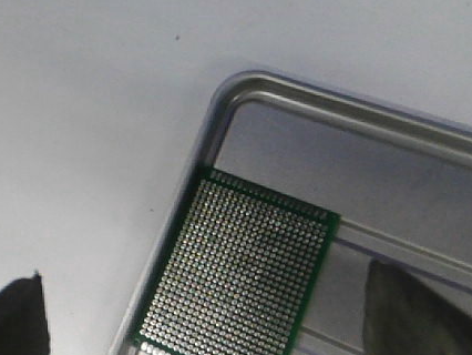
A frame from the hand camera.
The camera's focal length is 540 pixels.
The off-center distance of the silver tray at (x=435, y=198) from the gripper centerline is 3.6 inches to the right.
Along where the gripper points, the separation between its tips and the silver tray is 3.9 inches.
